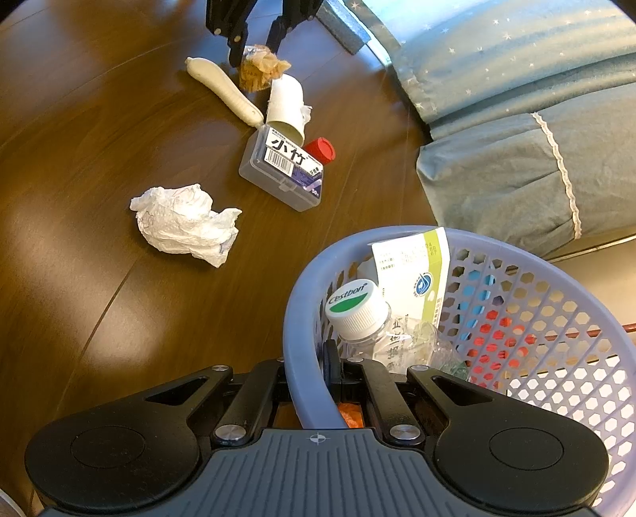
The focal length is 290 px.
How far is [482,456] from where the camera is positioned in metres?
0.039

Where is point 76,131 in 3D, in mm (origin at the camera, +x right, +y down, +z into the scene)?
(-169, -108, 144)

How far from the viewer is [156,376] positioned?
0.514ft

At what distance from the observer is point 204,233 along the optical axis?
0.182 metres

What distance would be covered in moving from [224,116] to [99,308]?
0.214 meters

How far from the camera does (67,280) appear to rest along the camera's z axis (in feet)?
0.428

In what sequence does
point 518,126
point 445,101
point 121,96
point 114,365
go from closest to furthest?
point 114,365 < point 121,96 < point 518,126 < point 445,101

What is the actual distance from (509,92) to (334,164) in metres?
0.637

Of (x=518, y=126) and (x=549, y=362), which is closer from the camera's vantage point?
(x=549, y=362)

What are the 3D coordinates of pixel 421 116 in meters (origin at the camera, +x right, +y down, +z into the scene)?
(0.310, -0.439, 0.664)

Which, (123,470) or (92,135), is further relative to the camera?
(92,135)

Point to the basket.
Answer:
[301,342]

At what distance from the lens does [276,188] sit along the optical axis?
0.264 m

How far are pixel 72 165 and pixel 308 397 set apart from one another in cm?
20.5

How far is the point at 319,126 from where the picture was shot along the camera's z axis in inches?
14.03

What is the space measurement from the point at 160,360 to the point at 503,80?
0.891 meters

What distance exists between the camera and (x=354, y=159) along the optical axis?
405 millimetres

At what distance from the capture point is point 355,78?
1.595 ft

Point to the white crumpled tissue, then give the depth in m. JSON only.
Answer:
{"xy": [184, 222], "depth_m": 0.165}
